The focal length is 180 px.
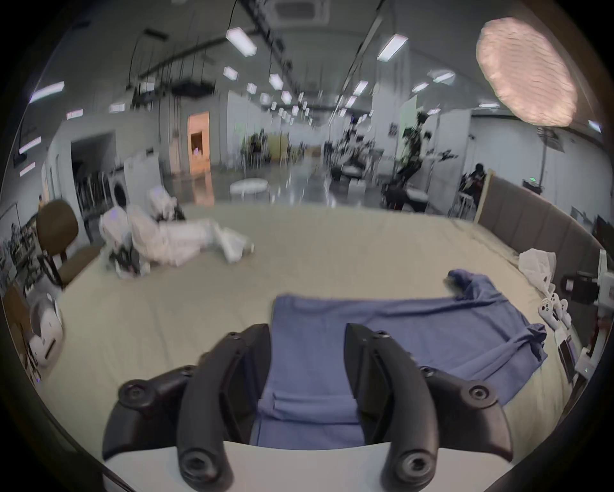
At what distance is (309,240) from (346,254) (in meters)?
0.132

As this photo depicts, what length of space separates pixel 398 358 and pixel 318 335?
25.5 centimetres

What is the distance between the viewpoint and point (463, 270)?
39.1 cm

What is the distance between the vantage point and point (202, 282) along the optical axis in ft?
1.254

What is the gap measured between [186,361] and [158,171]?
2552 mm

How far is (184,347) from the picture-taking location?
0.783 ft

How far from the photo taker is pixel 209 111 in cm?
475.3

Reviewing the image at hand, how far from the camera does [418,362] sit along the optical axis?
23.2 cm

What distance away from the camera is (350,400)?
0.192 meters

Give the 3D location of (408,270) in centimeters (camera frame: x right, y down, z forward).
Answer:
(28.6, 6.6, 46.0)

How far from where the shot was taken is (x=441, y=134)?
2127mm

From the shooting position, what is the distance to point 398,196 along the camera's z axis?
87.71 inches

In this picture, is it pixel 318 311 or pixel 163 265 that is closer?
pixel 318 311

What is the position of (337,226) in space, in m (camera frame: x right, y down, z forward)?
(0.115, -0.077, 0.682)

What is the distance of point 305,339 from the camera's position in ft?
0.930

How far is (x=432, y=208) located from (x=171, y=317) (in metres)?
3.572

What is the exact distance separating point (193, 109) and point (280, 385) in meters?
8.092

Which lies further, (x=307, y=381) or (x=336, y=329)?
(x=336, y=329)

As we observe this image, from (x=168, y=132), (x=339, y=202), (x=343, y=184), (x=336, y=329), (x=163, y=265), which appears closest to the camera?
(x=336, y=329)

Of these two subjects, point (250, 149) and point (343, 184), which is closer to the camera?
point (343, 184)

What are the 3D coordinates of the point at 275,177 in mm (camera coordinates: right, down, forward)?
(-771, -1667, 4131)

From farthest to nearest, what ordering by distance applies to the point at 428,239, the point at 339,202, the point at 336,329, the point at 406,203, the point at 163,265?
the point at 339,202 → the point at 406,203 → the point at 428,239 → the point at 163,265 → the point at 336,329

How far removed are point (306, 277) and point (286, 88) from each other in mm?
7483
